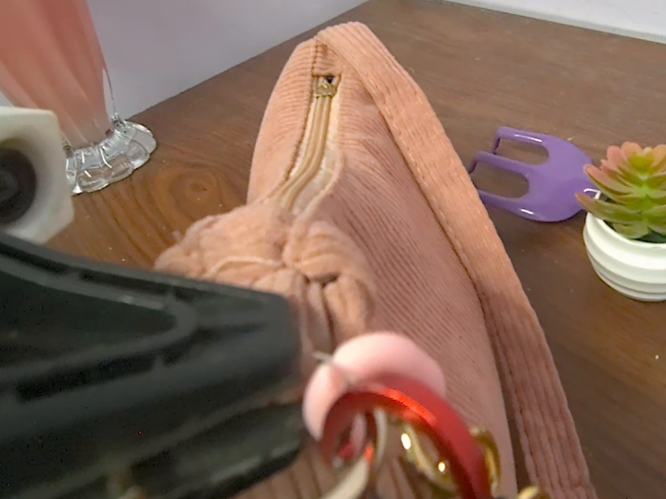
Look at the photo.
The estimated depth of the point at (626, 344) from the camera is 26.3 cm.
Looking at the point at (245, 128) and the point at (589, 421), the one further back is the point at (245, 128).
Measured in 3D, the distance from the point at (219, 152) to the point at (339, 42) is 35.8 cm.
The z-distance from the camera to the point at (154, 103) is 68.1 cm.
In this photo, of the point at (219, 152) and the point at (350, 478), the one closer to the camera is the point at (350, 478).
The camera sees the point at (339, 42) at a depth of 20.1 cm.
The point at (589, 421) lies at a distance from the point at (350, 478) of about 20.9 cm.
